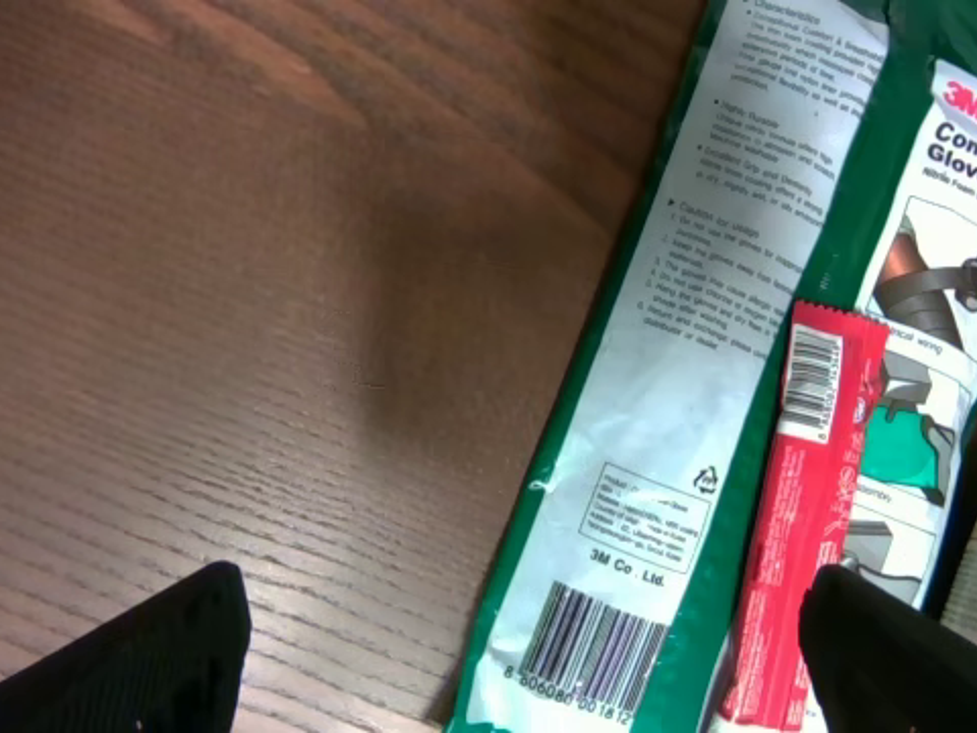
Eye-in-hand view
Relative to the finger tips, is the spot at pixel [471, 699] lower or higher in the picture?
lower

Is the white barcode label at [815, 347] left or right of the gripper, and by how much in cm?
8.7 to the right

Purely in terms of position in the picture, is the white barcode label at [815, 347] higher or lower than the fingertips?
higher

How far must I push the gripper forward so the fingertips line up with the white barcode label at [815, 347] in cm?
10.7

